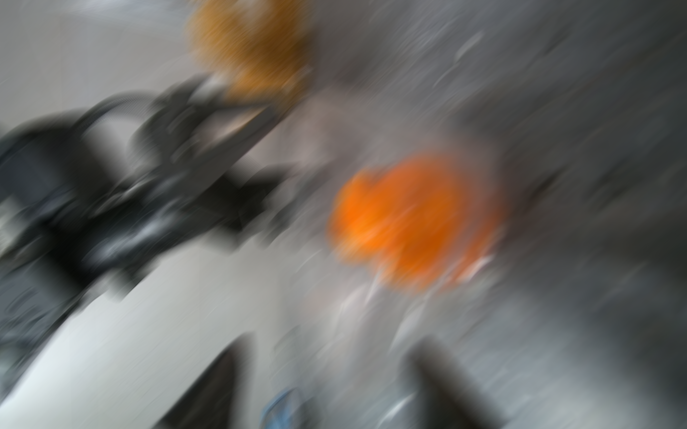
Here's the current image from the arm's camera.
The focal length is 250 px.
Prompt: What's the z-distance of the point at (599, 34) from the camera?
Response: 90 mm

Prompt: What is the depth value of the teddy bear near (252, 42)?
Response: 315 mm

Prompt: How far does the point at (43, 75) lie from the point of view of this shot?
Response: 441 mm

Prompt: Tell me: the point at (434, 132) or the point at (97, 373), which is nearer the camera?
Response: the point at (434, 132)

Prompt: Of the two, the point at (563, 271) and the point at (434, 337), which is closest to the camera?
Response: the point at (563, 271)

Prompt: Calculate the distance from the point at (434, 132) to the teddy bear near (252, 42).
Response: 286 mm

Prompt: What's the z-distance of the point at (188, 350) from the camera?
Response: 567 mm

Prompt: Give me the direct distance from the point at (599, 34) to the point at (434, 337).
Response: 150 mm

